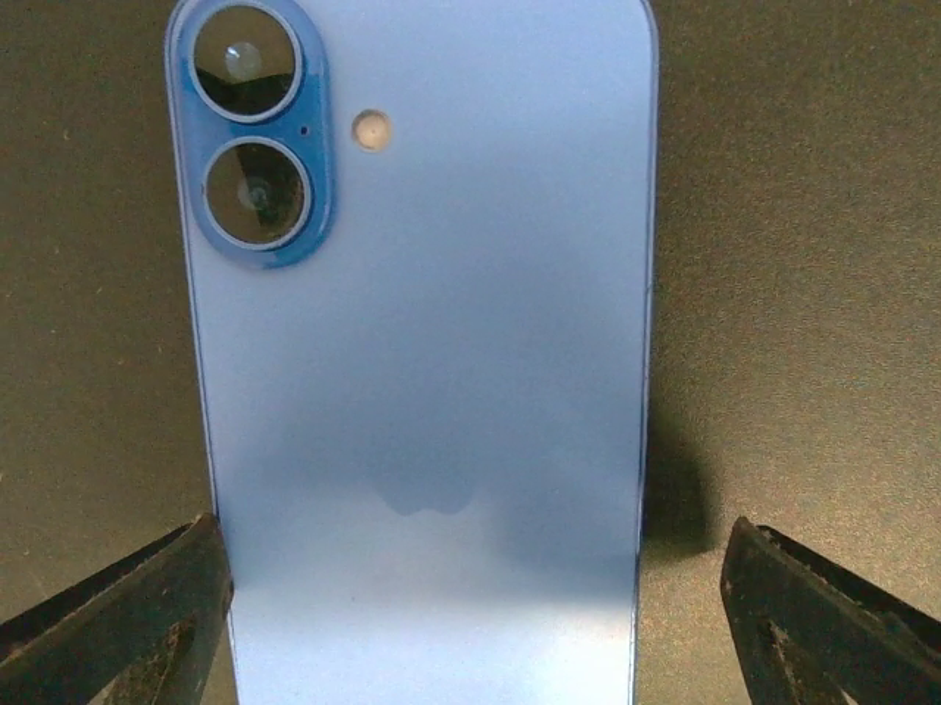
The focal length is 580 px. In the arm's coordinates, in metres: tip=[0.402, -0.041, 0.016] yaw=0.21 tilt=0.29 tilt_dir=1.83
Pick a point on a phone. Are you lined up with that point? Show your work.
Phone: at (416, 176)
Going straight down, the gripper lands at: (476, 545)
Error right in the picture ≈ -0.009 m
Error up in the picture ≈ 0.061 m
Picture right, in the arm's axes = (cos(yaw), sin(yaw)) = (cos(0.21), sin(0.21)) = (0.978, 0.208)
Picture up, in the arm's axes = (-sin(yaw), cos(yaw)) = (-0.208, 0.978)
Move = error right × picture right + error up × picture up = -0.009 × (0.978, 0.208) + 0.061 × (-0.208, 0.978) = (-0.021, 0.058) m
Goal = tip + move = (0.402, -0.041) + (-0.021, 0.058) = (0.381, 0.017) m
Length of the move = √((-0.021)² + 0.058²) = 0.062 m
Lined up (within 0.02 m)? 0.062 ≥ 0.02, so no
